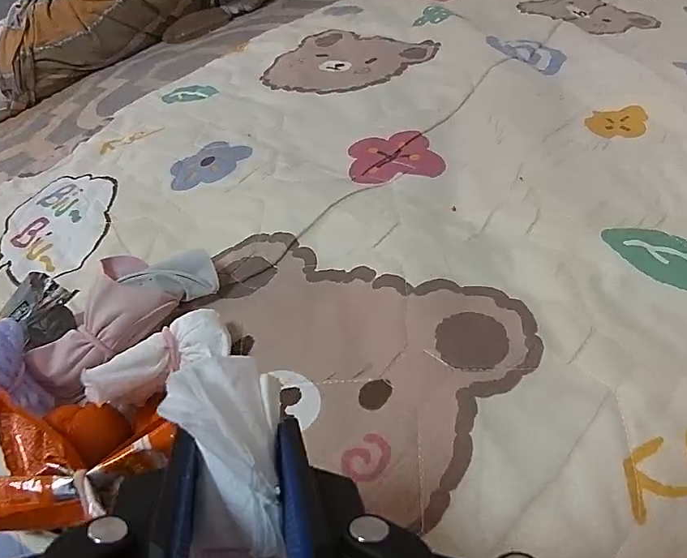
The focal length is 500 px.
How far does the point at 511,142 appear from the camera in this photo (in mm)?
372

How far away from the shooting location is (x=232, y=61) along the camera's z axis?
2.318 feet

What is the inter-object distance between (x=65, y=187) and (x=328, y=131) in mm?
301

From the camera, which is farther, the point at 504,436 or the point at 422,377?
the point at 422,377

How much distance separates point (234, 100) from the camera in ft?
1.863

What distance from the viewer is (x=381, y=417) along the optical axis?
22.3cm

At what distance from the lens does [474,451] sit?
0.201 m

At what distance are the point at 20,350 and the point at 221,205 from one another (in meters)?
0.196

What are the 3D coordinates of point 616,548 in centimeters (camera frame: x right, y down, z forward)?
(11.6, 10.1, 15.6)

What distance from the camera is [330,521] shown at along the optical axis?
0.259 ft

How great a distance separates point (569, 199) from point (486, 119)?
131 mm

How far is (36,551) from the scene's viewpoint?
0.623 feet

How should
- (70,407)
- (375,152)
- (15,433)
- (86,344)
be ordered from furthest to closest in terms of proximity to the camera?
1. (375,152)
2. (86,344)
3. (70,407)
4. (15,433)

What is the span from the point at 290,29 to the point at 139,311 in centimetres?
64.0

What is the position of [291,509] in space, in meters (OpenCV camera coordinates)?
(-0.008, 0.041, 0.082)

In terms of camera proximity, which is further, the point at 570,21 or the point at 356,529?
the point at 570,21

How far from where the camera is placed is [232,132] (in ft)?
1.622

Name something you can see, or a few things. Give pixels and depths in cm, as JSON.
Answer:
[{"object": "orange snack wrapper", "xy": [57, 439], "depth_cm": 19.4}, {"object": "bed", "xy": [560, 268], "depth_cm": 26.7}]
